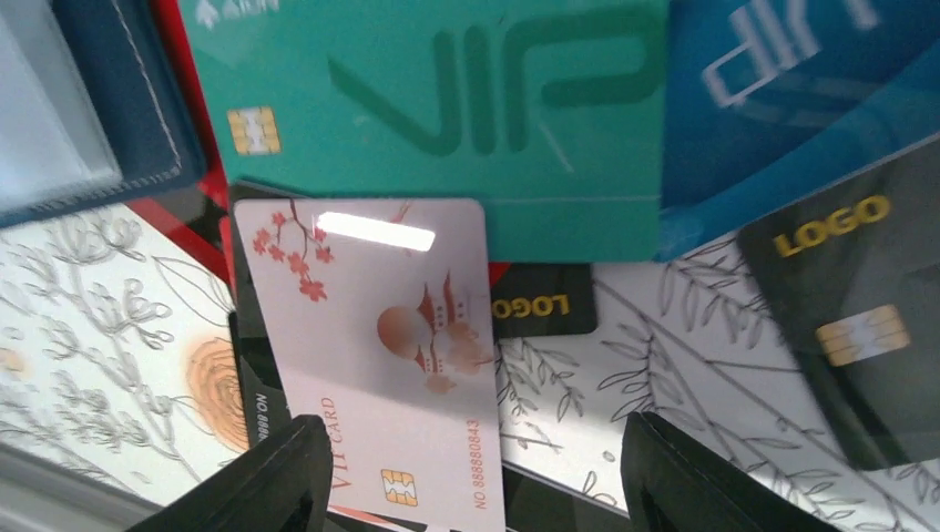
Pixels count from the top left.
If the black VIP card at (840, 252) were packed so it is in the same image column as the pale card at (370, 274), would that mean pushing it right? No.
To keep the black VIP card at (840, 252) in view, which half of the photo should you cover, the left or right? Left.
